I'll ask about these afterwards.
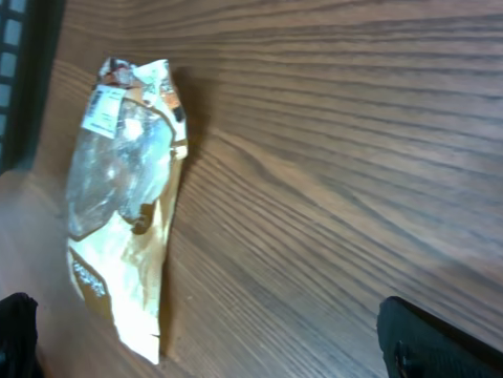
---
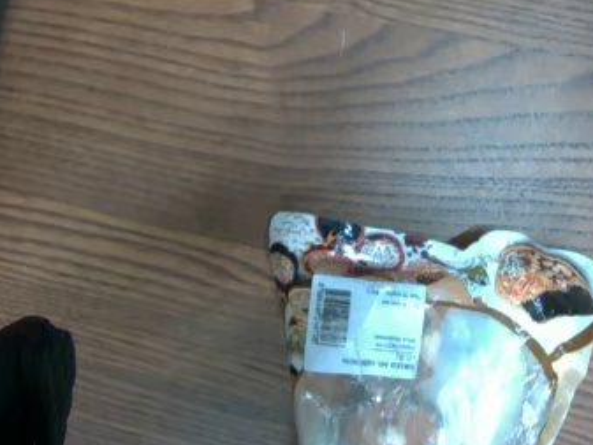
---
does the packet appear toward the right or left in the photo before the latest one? left
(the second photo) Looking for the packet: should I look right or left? right
